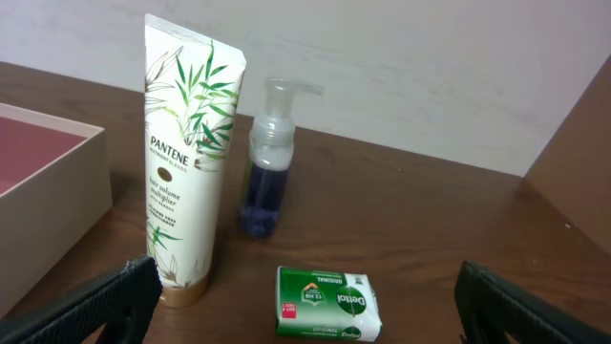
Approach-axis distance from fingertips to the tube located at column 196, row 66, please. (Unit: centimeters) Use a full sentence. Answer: To be level with the tube located at column 196, row 66, the gripper must still advance 10.1 centimeters.
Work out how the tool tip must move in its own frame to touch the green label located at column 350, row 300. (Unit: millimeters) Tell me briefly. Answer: Move 41 millimeters right, 140 millimeters down and 123 millimeters forward.
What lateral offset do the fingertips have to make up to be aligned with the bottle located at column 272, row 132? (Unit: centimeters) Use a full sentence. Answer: For the fingers to line up with the bottle located at column 272, row 132, the hand should shift 3.0 centimeters left.
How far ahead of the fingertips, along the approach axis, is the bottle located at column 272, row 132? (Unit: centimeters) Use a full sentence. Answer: The gripper's remaining advance to be level with the bottle located at column 272, row 132 is 20.8 centimeters.
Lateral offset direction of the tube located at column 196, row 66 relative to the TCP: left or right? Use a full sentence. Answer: The lateral correction needed for the tube located at column 196, row 66 is to the left.
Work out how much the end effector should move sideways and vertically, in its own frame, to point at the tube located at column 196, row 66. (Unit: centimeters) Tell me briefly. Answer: Move the gripper 5.8 centimeters left and 5.3 centimeters up.
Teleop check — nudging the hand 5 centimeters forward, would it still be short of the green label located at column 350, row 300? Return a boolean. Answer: True
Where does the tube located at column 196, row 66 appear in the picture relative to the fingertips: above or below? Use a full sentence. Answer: In the picture, the tube located at column 196, row 66 is above the fingertips.
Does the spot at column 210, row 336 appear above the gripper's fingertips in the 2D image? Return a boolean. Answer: False.
